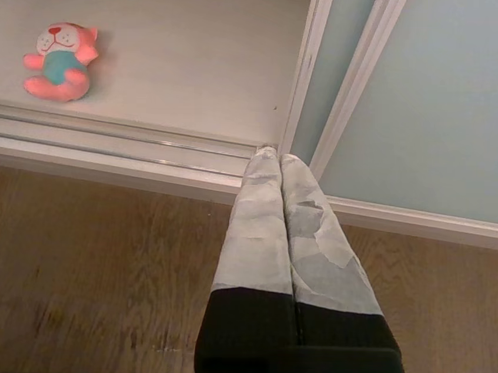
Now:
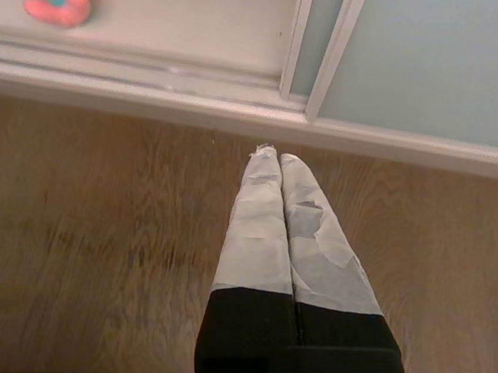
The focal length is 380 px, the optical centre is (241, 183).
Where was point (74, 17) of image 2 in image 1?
[73, 93]
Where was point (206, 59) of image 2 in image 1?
[202, 134]
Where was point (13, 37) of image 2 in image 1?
[11, 111]
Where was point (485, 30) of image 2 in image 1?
[478, 126]
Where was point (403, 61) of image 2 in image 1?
[397, 150]
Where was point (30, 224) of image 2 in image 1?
[19, 303]
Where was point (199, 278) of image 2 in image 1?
[192, 362]
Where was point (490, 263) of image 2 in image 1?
[495, 342]
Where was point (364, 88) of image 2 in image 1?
[360, 171]
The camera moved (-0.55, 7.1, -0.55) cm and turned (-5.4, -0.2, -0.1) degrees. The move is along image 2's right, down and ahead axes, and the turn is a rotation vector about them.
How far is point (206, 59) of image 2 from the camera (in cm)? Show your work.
Same point in image 1: (202, 134)
Lens distortion: small
Corrected for the turn = (202, 134) rotated by (5.4, 0.2, 0.1) degrees = (203, 97)
Parallax in y = 97 − 59 = 38 px
Pixels from centre = 97 − 183 = -86 px
Depth = (focal length × move down − pixels from centre × move ahead) ÷ parallax = (380 × 7.1 − (-86) × (-0.55)) ÷ 38 = (2698 − 47.3) ÷ 38 = 2650.7 ÷ 38 = 69.8 cm
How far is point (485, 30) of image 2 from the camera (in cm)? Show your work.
Same point in image 1: (478, 126)
Lens distortion: small
Corrected for the turn = (478, 126) rotated by (5.4, 0.2, 0.1) degrees = (484, 89)
Parallax in y = 89 − 30 = 59 px
Pixels from centre = 89 − 183 = -94 px
Depth = (focal length × move down − pixels from centre × move ahead) ÷ parallax = (380 × 7.1 − (-94) × (-0.55)) ÷ 59 = (2698 − 51.7) ÷ 59 = 2646.3 ÷ 59 = 44.9 cm
